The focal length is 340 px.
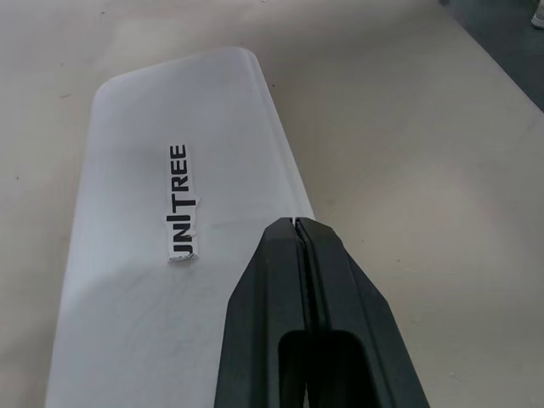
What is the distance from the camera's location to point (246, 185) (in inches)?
4.57

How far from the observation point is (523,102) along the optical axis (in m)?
0.14

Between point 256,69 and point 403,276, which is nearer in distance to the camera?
point 403,276

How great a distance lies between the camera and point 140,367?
0.09m

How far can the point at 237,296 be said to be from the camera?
0.07 metres

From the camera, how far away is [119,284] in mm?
103

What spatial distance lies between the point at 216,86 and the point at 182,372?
0.12 m

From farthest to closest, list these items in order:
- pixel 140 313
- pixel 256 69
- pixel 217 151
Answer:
1. pixel 256 69
2. pixel 217 151
3. pixel 140 313

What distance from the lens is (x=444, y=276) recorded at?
0.11 meters

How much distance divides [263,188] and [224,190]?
13mm

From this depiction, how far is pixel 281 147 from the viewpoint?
12.7 cm

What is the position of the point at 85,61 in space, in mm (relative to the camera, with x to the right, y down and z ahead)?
(-117, -91, 209)

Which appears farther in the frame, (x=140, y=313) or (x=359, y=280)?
(x=140, y=313)

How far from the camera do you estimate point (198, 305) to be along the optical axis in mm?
96

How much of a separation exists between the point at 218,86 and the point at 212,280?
9.0 cm

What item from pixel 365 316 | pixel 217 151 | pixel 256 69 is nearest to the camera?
pixel 365 316

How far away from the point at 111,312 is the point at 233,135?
0.241 feet

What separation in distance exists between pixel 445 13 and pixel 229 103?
0.445 feet

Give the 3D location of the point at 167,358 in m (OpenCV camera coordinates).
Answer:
(-0.028, 0.041, 0.090)

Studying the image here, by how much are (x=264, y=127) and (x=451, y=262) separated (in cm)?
8.1

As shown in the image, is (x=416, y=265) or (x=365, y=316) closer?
(x=365, y=316)

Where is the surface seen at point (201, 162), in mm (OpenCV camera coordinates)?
(-25, -16, 123)

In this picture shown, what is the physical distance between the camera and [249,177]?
118 mm
